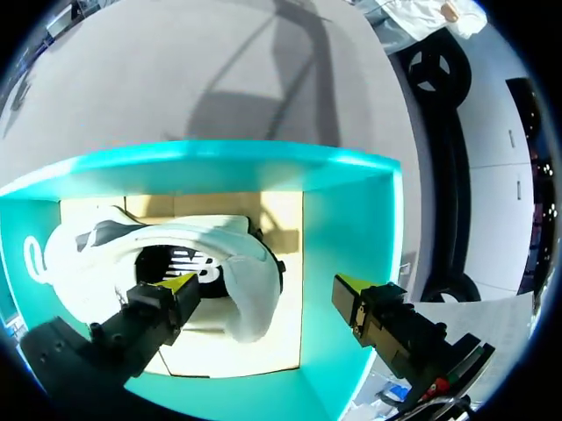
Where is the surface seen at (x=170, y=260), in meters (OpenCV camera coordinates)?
(-0.088, 0.043, 0.137)

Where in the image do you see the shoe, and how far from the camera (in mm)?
(176,254), 138 mm

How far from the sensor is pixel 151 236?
0.095 m

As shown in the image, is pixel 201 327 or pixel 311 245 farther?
pixel 311 245

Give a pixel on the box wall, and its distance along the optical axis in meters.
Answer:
[338,238], 0.146 meters

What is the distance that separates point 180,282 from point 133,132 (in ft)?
0.663

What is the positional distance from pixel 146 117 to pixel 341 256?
0.869 feet

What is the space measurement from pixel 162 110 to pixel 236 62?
0.399ft

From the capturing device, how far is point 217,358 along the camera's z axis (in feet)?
0.628

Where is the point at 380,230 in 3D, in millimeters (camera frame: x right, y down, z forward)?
(65, 12, 100)

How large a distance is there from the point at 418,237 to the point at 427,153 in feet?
0.634

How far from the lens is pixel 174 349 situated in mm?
175

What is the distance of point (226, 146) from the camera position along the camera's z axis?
64 mm

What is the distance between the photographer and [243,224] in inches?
6.91

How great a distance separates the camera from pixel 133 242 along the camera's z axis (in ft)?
0.290

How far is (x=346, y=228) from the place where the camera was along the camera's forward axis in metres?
0.136

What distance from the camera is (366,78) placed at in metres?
0.255

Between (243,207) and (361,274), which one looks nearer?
(361,274)
